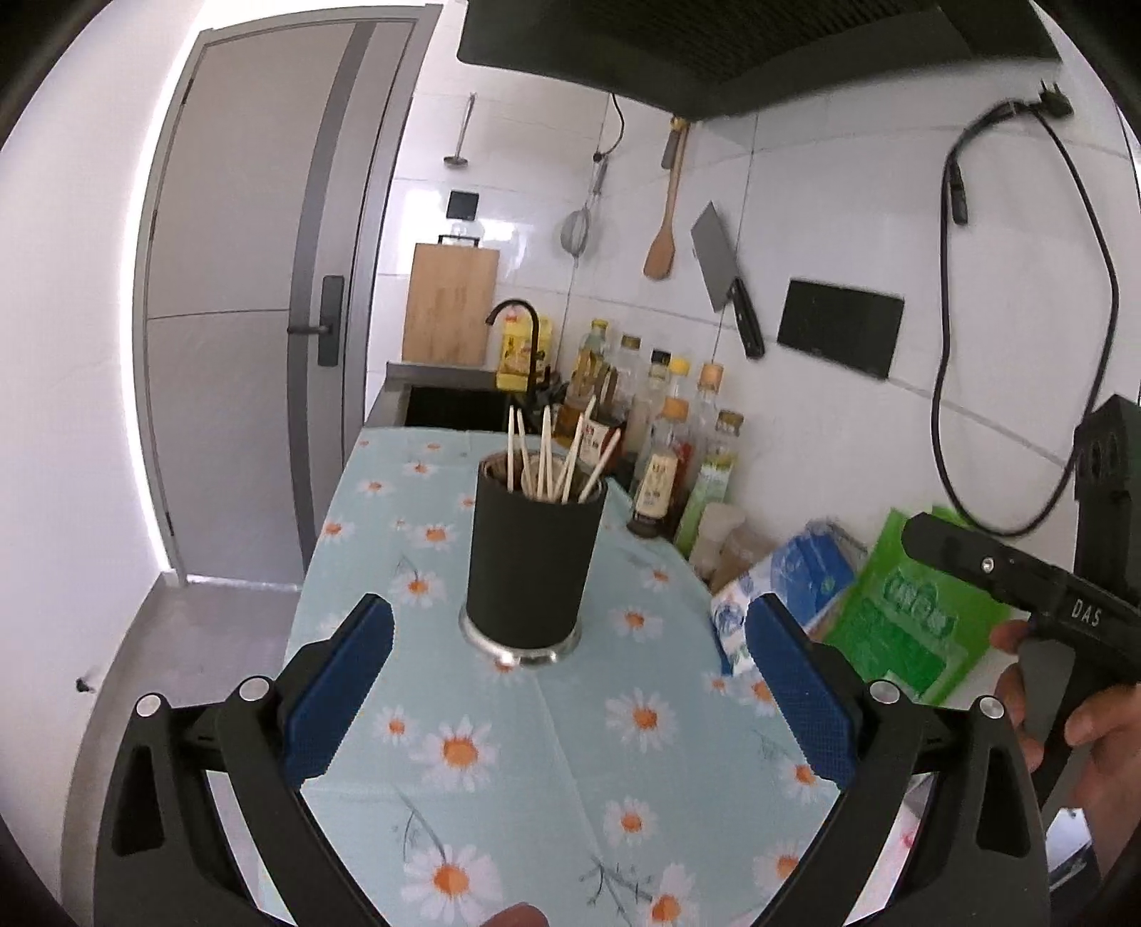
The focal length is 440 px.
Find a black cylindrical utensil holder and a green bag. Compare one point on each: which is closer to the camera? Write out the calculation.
Black cylindrical utensil holder: at (533, 548), depth ≈ 32.7 cm
Green bag: at (913, 625), depth ≈ 27.7 cm
Depths: 27.7 < 32.7
Closer: green bag
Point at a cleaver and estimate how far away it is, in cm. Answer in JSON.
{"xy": [711, 246], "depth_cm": 60.5}
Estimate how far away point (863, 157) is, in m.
0.321
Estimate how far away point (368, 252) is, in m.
1.066
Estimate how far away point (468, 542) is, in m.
0.531
